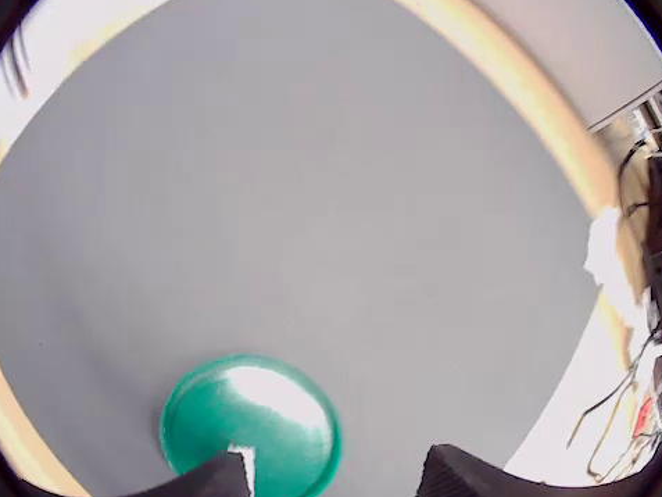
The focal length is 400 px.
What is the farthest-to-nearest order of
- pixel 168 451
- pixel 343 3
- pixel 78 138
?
pixel 343 3, pixel 78 138, pixel 168 451

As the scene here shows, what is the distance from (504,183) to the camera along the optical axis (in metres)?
0.220

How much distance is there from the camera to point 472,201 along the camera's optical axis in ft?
0.691

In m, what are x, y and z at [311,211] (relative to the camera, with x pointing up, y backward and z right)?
(0.017, -0.187, -0.009)

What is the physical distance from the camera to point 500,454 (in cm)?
18.5

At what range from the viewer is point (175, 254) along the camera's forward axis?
168 millimetres

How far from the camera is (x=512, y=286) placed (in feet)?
0.681

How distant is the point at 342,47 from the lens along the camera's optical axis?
0.692 ft

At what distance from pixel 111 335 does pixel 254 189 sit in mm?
102

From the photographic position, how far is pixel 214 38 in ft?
0.635

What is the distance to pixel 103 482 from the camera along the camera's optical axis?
4.94 inches

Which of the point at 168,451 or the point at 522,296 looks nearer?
the point at 168,451

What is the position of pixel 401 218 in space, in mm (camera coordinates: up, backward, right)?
(15, -197, 35)

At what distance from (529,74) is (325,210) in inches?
9.06

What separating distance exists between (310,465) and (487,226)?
0.529 feet

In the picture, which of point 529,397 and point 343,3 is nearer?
point 529,397

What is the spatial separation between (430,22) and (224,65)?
0.159 metres

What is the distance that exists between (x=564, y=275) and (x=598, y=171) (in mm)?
131

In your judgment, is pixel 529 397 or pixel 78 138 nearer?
pixel 78 138

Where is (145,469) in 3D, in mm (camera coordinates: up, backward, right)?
(-113, -138, -95)

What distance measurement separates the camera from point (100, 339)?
0.150 meters

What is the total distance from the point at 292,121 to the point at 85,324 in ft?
0.493

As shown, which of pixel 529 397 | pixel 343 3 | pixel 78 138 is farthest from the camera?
pixel 343 3
